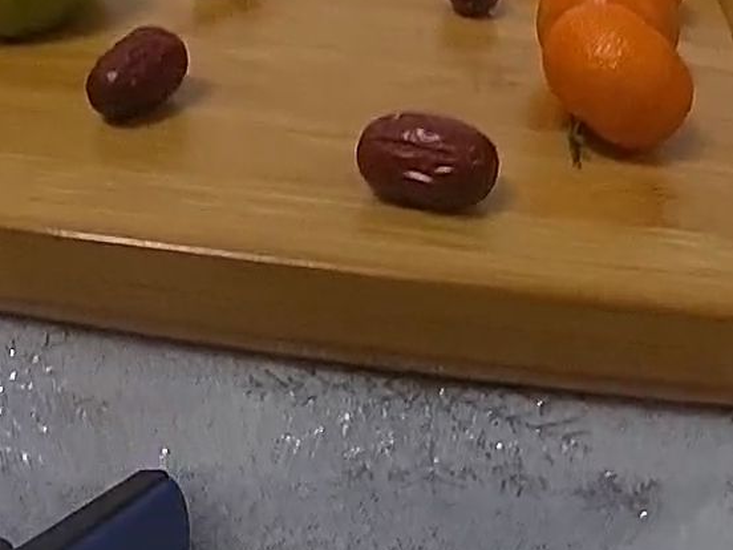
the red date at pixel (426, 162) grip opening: 2.2 centimetres.
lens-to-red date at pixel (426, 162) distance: 21.9 centimetres.
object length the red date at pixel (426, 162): 3.3 centimetres.
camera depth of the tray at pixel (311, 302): 18.2 centimetres.
